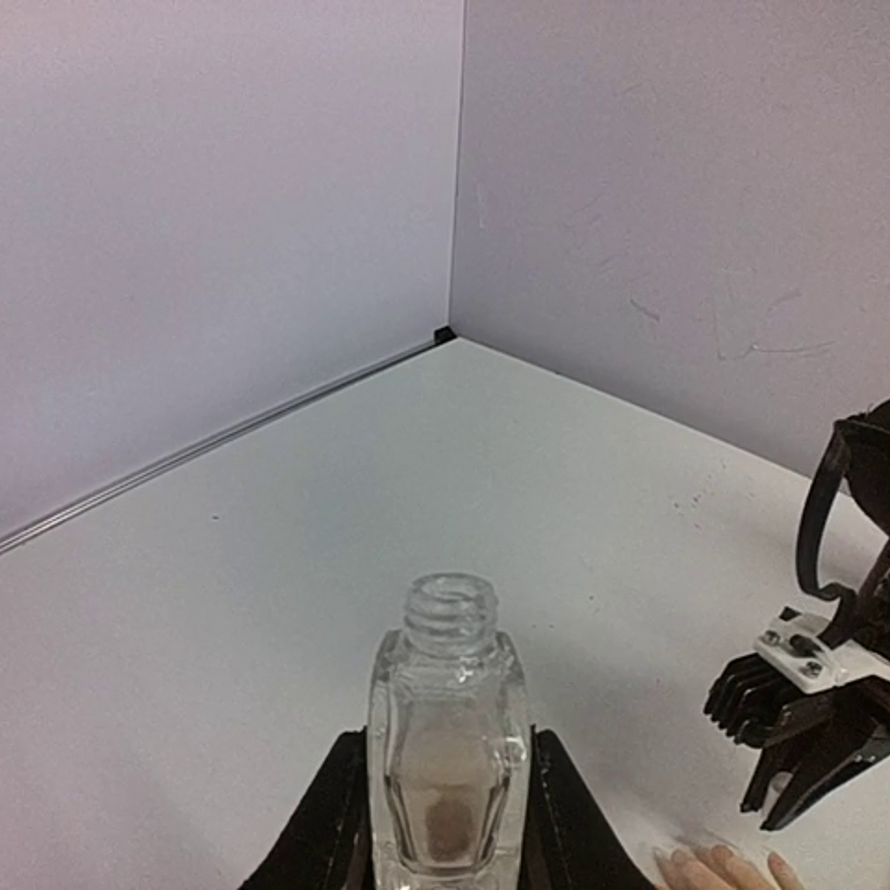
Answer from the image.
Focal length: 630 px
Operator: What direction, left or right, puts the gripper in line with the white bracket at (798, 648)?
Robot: right
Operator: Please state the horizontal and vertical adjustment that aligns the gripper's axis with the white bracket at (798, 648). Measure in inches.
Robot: 5.5 in to the right, then 3.4 in down
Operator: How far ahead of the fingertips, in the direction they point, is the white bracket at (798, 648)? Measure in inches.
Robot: 3.9 in
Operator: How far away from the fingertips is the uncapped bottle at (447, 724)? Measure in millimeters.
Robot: 19 mm
